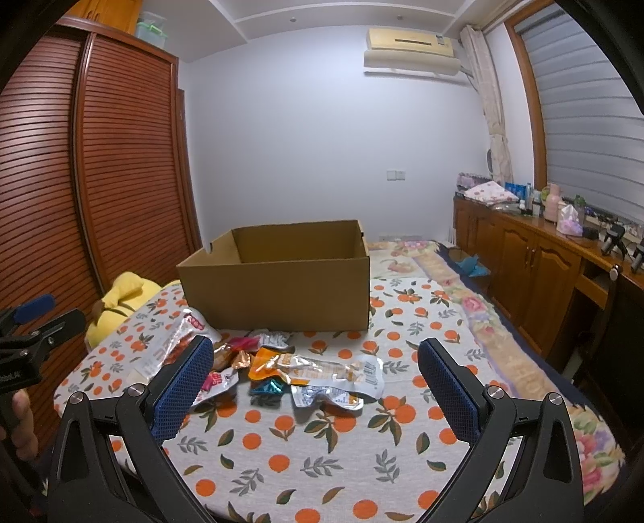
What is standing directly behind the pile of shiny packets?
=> An open cardboard box
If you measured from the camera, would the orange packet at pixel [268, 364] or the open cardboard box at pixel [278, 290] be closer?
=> The orange packet
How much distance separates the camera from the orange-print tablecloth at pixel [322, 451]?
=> 195 millimetres
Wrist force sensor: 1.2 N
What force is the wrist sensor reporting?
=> 1.2 N
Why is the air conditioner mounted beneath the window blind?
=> It isn't beneath the blind; it's high on the white wall, near the ceiling.
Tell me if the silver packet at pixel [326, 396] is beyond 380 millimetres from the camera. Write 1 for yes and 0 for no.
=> 0
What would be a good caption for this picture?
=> Gripper reaching toward snack-like packets in a bedroom
